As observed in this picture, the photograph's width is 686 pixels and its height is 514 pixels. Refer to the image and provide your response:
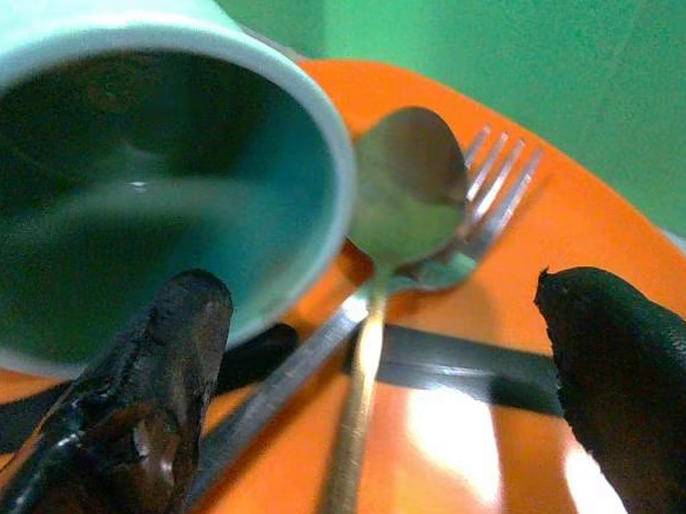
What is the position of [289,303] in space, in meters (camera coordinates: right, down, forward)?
(-0.013, 0.012, 0.121)

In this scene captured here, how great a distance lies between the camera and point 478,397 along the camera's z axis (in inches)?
4.91

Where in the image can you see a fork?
(492, 196)

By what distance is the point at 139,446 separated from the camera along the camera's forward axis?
6.3 centimetres

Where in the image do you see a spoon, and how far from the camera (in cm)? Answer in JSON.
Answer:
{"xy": [404, 201], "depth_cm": 14.7}

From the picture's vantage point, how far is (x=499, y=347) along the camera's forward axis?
135mm

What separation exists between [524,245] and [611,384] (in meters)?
0.091

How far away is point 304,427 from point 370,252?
0.178ft

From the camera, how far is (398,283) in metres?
0.143

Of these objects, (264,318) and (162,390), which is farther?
(264,318)

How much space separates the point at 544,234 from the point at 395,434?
9.4cm

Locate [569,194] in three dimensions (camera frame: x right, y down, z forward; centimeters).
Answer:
(9.3, -2.6, 19.3)

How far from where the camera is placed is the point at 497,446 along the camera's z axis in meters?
0.116

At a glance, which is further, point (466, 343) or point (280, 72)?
point (466, 343)

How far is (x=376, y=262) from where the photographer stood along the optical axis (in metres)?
0.145

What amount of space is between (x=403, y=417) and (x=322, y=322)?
0.114ft

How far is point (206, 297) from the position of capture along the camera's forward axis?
8.6 cm

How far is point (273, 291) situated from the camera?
0.404 feet

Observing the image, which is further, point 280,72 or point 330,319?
point 330,319
